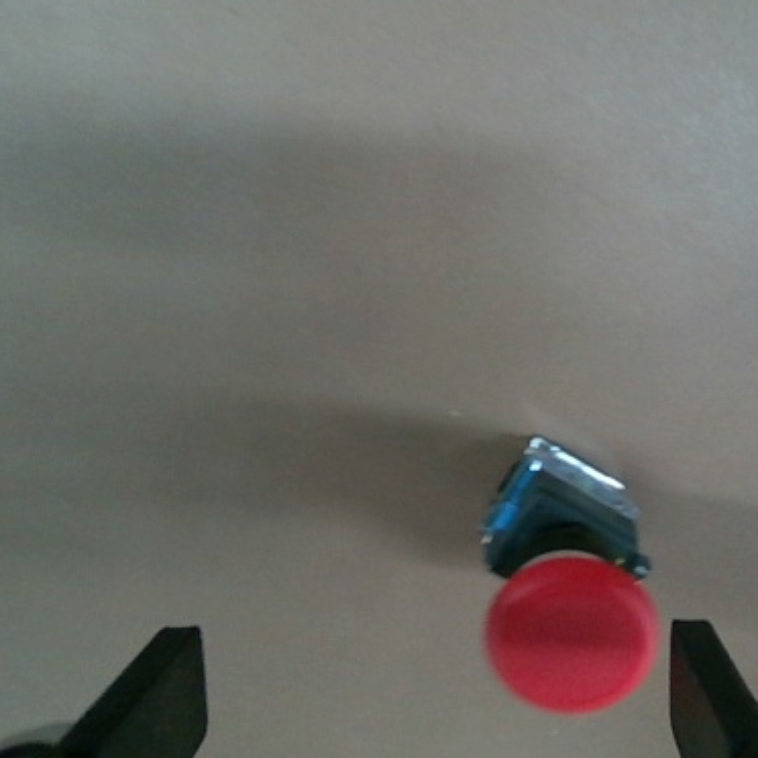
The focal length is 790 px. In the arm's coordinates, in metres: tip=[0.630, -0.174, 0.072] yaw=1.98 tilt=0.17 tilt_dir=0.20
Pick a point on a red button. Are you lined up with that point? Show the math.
Red button: pixel (569, 624)
Spot straight below the gripper: (466, 480)
Error right in the image ≈ 0.028 m
Error up in the image ≈ -0.001 m
Image right, in the arm's axes = (cos(yaw), sin(yaw)) = (cos(1.98), sin(1.98)) = (-0.398, 0.917)
Image up, in the arm's axes = (-sin(yaw), cos(yaw)) = (-0.917, -0.398)
Move = error right × image right + error up × image up = 0.028 × (-0.398, 0.917) + (-0.001) × (-0.917, -0.398) = (-0.010, 0.026) m
New position = tip + move = (0.630, -0.174) + (-0.010, 0.026) = (0.620, -0.148) m
Distance to move = √((-0.010)² + 0.026²) = 0.028 m
Lined up (within 0.02 m)? 0.028 ≥ 0.02, so no
